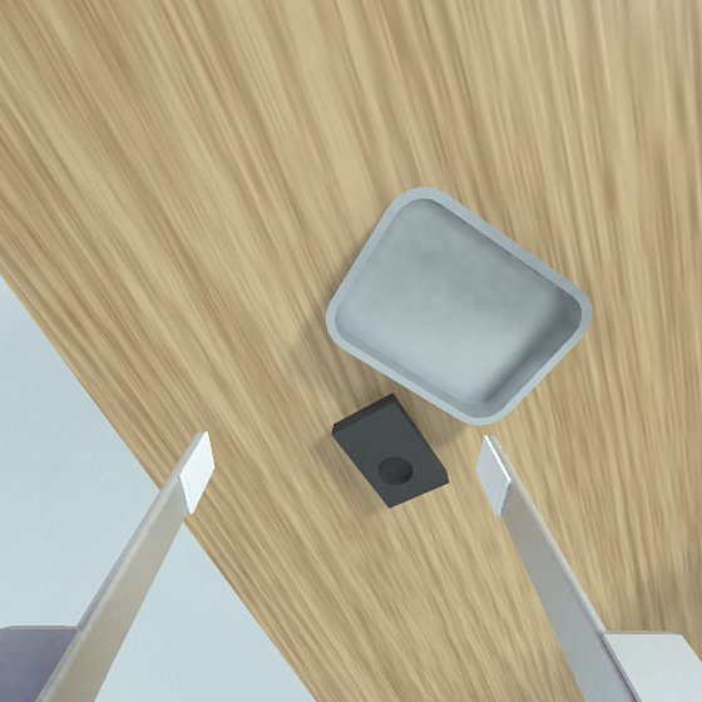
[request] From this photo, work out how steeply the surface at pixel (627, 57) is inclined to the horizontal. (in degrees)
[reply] Approximately 0 deg
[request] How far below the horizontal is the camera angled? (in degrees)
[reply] Approximately 68 deg
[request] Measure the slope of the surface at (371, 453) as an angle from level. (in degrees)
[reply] Approximately 0 deg
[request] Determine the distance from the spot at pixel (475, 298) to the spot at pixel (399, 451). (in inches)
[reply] Approximately 4.0 inches
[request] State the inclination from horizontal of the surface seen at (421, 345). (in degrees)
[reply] Approximately 0 deg
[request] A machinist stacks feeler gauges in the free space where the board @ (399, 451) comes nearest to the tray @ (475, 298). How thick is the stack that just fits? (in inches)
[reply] Approximately 0.6 inches
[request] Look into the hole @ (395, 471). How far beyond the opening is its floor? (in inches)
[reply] Approximately 0.3 inches
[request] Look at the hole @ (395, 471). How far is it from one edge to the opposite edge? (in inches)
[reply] Approximately 0.9 inches
